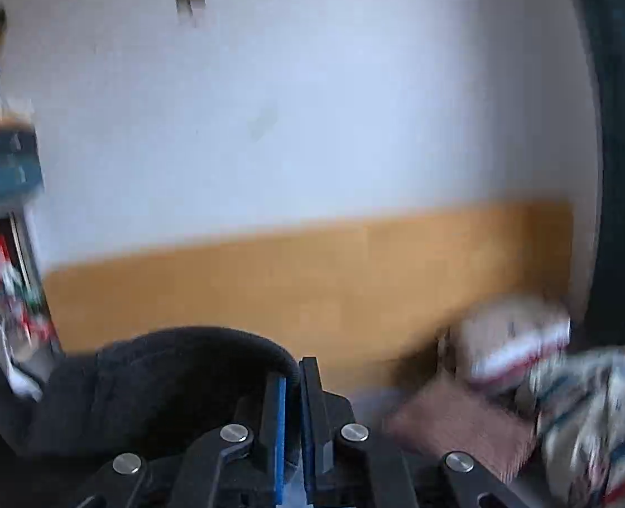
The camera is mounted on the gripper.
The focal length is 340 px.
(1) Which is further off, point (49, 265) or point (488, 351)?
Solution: Point (488, 351) is the more distant one.
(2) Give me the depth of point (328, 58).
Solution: It's about 646 millimeters away.
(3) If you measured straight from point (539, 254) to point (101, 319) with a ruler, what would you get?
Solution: roughly 1209 millimeters
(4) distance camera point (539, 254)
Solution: 918 millimeters, roughly.
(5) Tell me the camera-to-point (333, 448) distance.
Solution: The camera is 75 millimeters from point (333, 448).
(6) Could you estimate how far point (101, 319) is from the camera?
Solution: Point (101, 319) sits about 618 millimeters away.
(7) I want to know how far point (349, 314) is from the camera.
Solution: The camera is 773 millimeters from point (349, 314).
